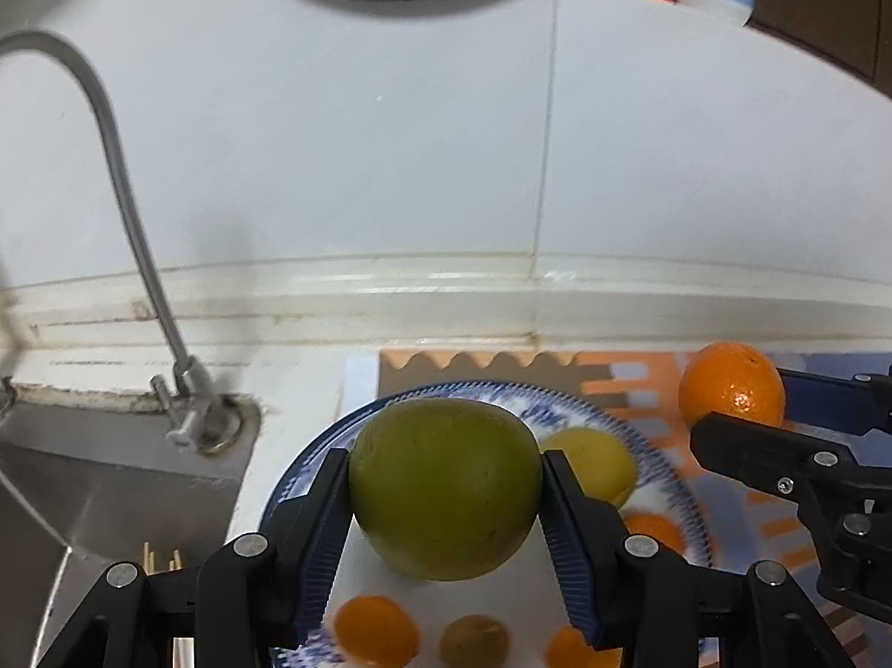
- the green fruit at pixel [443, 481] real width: 44 millimetres
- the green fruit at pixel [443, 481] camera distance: 92 millimetres
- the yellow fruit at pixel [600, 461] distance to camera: 188 millimetres
